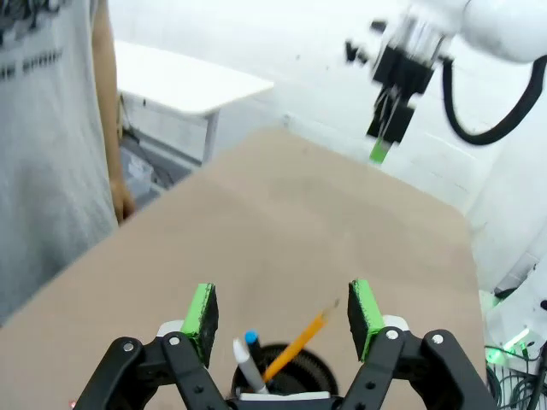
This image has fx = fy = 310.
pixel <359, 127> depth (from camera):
1.6 m
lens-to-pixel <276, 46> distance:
1.5 m
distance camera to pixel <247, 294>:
0.4 m
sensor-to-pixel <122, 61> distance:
1.1 m
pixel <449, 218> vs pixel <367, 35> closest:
Pixel <449, 218>
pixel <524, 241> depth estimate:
1.4 m
